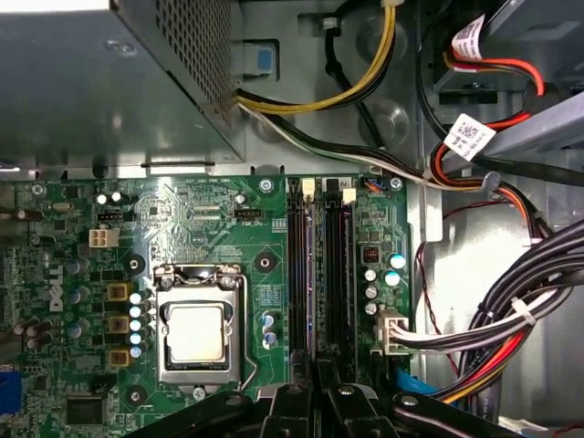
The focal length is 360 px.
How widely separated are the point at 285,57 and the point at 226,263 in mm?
128

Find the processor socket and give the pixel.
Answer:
(196, 332)

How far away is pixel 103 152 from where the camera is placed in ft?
0.60

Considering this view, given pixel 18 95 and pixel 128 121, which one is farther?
pixel 128 121

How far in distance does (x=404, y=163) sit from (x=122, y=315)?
0.18 m

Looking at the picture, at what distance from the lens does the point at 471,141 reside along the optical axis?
5.20 inches

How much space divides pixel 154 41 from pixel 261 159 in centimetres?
13.5

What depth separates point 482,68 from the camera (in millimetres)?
143

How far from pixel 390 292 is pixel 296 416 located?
0.400 feet

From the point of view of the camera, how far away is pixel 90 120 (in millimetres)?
130

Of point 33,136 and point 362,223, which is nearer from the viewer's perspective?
point 33,136

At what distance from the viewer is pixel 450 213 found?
0.21 m

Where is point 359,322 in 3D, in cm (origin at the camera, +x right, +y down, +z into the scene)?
(3.8, 5.4, 19.8)

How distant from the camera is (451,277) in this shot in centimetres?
21.7

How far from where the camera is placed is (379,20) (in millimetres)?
216

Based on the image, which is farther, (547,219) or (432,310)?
(432,310)

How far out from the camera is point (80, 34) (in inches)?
2.85

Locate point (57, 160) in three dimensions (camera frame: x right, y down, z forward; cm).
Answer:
(-13.0, -3.6, 19.9)
